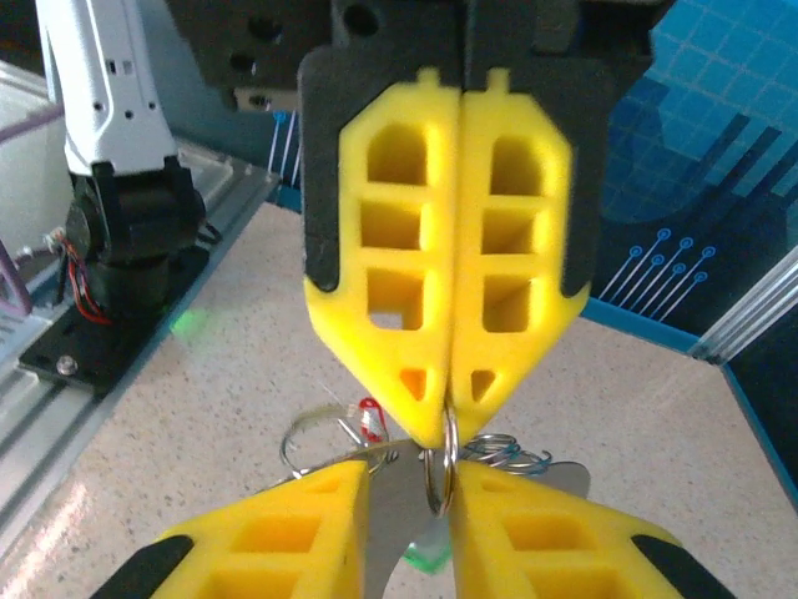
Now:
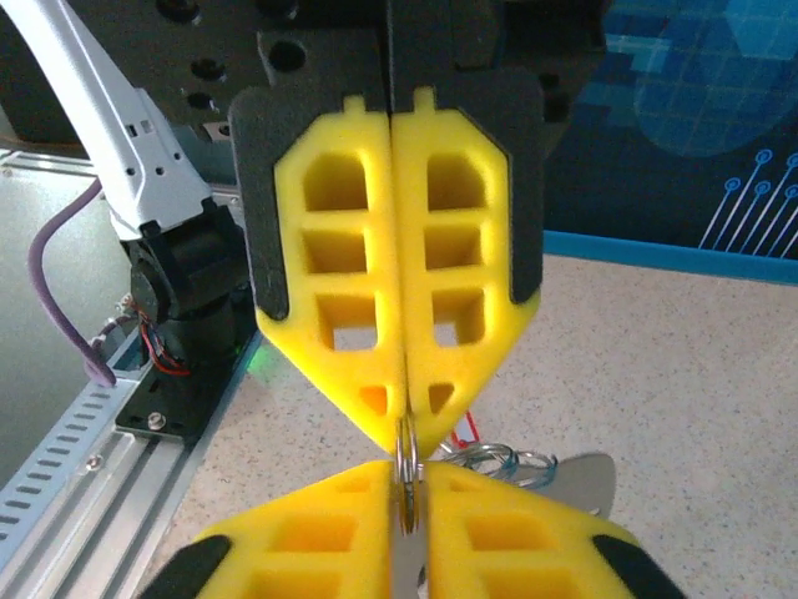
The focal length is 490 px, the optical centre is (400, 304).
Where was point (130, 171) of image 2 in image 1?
[97, 106]
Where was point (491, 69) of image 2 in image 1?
moved
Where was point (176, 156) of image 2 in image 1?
[150, 105]
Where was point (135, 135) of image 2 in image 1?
[113, 72]
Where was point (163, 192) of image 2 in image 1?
[127, 137]
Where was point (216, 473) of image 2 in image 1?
[124, 428]
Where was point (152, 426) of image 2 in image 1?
[62, 370]
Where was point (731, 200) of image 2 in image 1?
[632, 264]
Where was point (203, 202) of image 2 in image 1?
[166, 159]
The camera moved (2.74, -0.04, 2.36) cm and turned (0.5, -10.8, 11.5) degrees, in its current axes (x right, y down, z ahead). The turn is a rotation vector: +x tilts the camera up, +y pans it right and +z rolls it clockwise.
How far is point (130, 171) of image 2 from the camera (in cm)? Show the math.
In image 1: (97, 106)
Lens distortion: small
With the camera's turn undone = (97, 106) rotated by (-0.5, 10.8, -11.5) degrees = (184, 179)
Parallax in x = 184 - 130 = 54 px
Pixels from centre = 184 - 400 = -216 px
Depth = (focal length * move right - pixels from centre * move ahead) / parallax = (490 * 2.74 - (-216) * 2.36) / 54 = (1342.6 - (-509.76)) / 54 = 1852.36 / 54 = 34.3 cm
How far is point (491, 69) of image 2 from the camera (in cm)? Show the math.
In image 1: it moved, so can't triangulate
Depth ~ 8.1 cm
